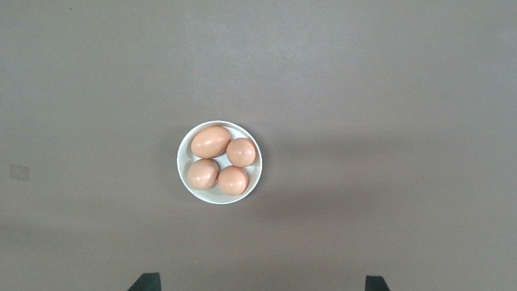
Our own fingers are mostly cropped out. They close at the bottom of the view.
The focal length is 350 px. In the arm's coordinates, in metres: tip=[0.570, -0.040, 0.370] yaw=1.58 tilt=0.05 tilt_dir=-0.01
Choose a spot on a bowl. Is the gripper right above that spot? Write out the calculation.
Bowl: at (214, 196)
Where the gripper would land: (280, 156)
Error right in the picture: about -0.095 m
Error up in the picture: about -0.050 m
Picture right, in the arm's axes = (cos(yaw), sin(yaw)) = (cos(1.58), sin(1.58)) = (-0.009, 1.000)
Picture up, in the arm's axes = (-sin(yaw), cos(yaw)) = (-1.000, -0.009)
Move = error right * picture right + error up * picture up = -0.095 * (-0.009, 1.000) + (-0.050) * (-1.000, -0.009) = (0.051, -0.095) m
Target = tip + move = (0.570, -0.040) + (0.051, -0.095) = (0.621, -0.135) m
Length of the move = sqrt(0.051^2 + (-0.095)^2) = 0.108 m
Lined up (within 0.02 m)? 0.108 >= 0.02, so no
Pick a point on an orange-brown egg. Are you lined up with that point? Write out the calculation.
Orange-brown egg: at (202, 173)
Where the gripper would land: (280, 156)
Error right in the picture: about -0.108 m
Error up in the picture: about -0.015 m
Picture right, in the arm's axes = (cos(yaw), sin(yaw)) = (cos(1.58), sin(1.58)) = (-0.009, 1.000)
Picture up, in the arm's axes = (-sin(yaw), cos(yaw)) = (-1.000, -0.009)
Move = error right * picture right + error up * picture up = -0.108 * (-0.009, 1.000) + (-0.015) * (-1.000, -0.009) = (0.016, -0.108) m
Target = tip + move = (0.570, -0.040) + (0.016, -0.108) = (0.586, -0.148) m
Length of the move = sqrt(0.016^2 + (-0.108)^2) = 0.109 m
Lined up (within 0.02 m)? 0.109 >= 0.02, so no
